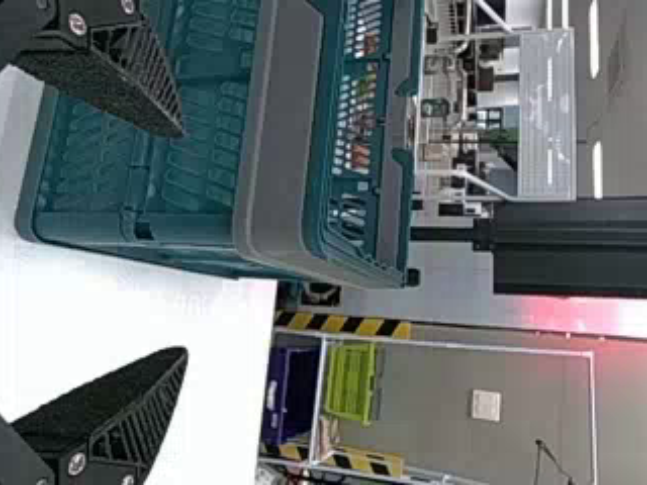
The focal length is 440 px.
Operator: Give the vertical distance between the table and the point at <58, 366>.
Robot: Around 0.0 cm
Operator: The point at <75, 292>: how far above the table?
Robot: Around 0.0 cm
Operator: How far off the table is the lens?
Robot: Around 34.7 cm
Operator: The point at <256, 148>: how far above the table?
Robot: Around 20.0 cm
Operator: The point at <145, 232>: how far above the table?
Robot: Around 11.1 cm
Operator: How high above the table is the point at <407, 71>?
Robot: Around 21.9 cm
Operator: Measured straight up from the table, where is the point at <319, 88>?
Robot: Around 23.5 cm
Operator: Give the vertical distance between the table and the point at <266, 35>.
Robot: Around 19.5 cm
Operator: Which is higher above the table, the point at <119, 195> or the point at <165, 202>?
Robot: The point at <165, 202>
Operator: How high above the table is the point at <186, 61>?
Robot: Around 12.4 cm
